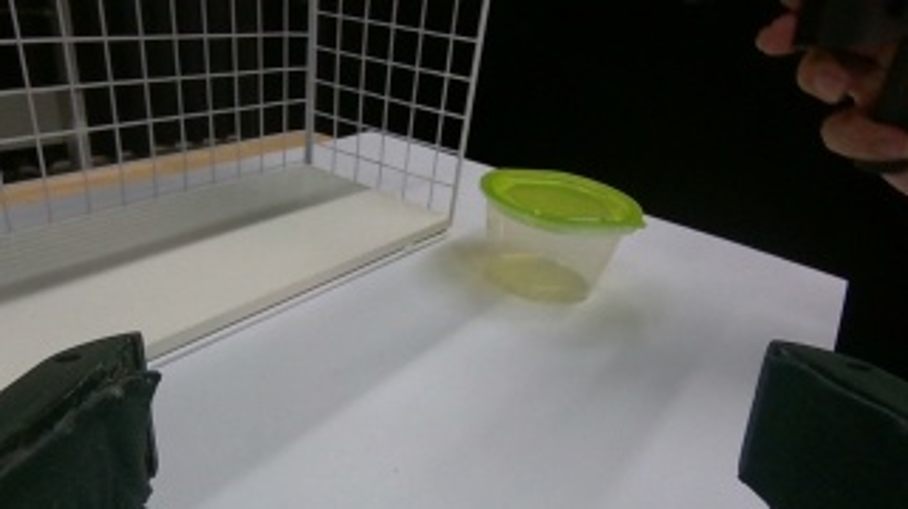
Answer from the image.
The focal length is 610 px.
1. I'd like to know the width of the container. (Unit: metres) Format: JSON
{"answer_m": 0.082}
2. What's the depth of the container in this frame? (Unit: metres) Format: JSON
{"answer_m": 0.386}
